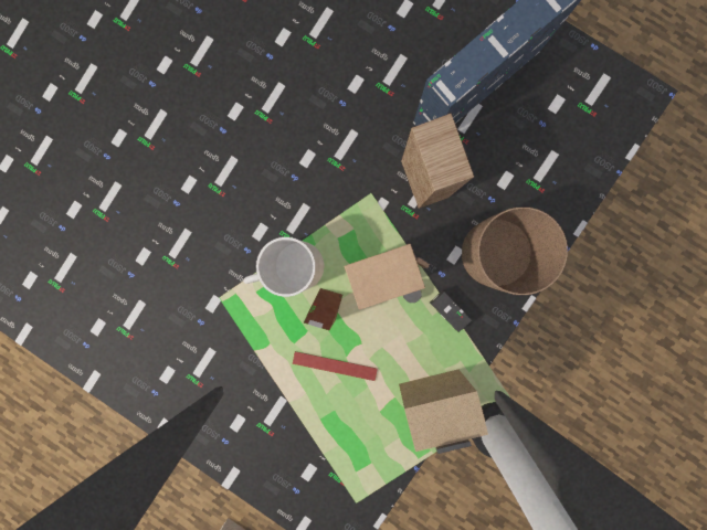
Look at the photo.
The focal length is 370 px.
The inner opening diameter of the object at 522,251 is 120 mm.
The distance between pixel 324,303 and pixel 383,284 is 154 mm.
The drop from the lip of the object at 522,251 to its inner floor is 105 mm.
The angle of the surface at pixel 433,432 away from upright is 90 deg.
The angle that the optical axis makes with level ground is 87 deg.
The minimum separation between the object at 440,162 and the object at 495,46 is 11 mm.
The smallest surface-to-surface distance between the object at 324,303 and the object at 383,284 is 29 mm.
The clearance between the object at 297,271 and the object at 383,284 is 46 mm.
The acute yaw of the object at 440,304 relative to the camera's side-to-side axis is 46 deg.
